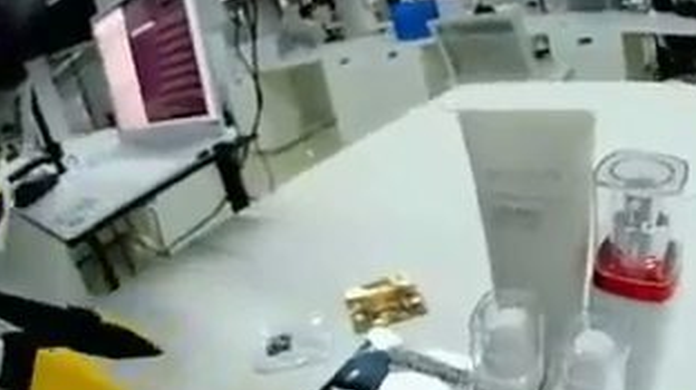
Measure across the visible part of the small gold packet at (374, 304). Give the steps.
Actual size ≈ 6.6 cm
Edges: (348, 313), (418, 291)
Size in the image = sqrt((418 - 348)^2 + (313 - 291)^2) = 73 px
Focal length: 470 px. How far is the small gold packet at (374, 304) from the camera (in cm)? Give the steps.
Depth = focal length * actual size / size in the image = 470 * 6.6 / 73 = 42.5 cm
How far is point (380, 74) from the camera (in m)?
2.692
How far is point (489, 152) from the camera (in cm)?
19.3
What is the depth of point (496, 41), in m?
1.846
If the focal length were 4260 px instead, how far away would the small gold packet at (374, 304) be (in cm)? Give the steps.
Depth = focal length * actual size / size in the image = 4260 * 6.6 / 73 = 385.2 cm
